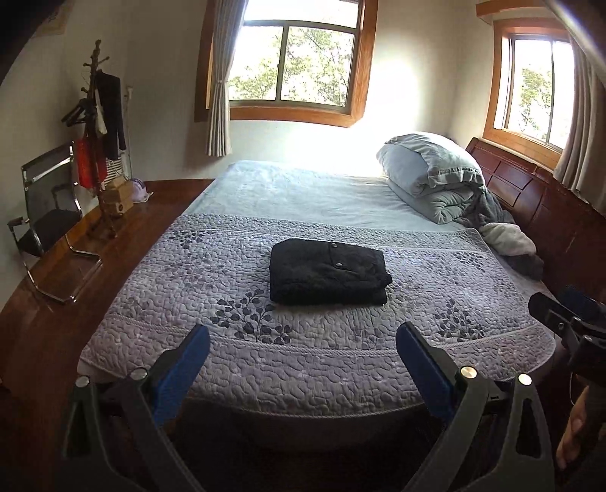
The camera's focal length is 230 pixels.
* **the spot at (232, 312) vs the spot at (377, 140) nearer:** spot at (232, 312)
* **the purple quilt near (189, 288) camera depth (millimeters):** 596
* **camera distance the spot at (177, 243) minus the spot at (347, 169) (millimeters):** -1476
